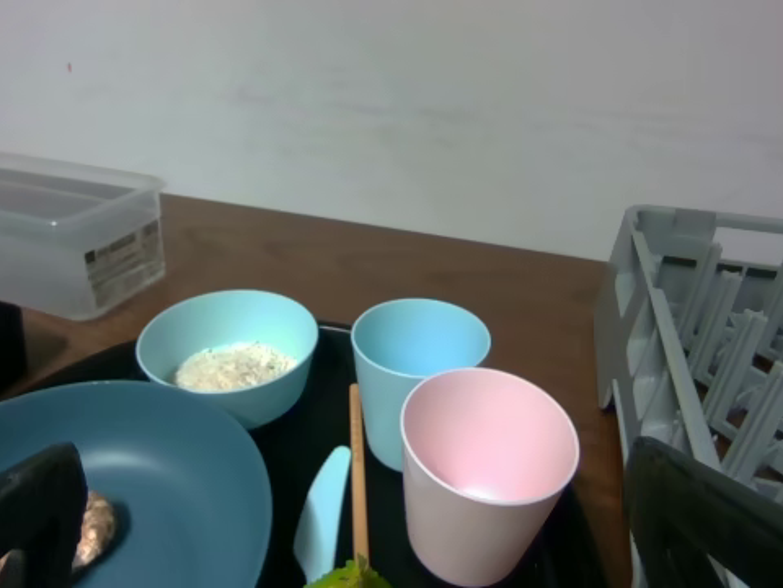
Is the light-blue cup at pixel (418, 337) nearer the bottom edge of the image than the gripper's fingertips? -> No.
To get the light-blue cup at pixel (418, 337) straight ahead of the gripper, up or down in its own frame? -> Down.
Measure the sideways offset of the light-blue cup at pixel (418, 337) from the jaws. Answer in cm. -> Right: 3.8 cm.
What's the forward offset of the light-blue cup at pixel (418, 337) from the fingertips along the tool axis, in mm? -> 214 mm.
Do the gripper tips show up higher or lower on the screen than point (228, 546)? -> Higher.
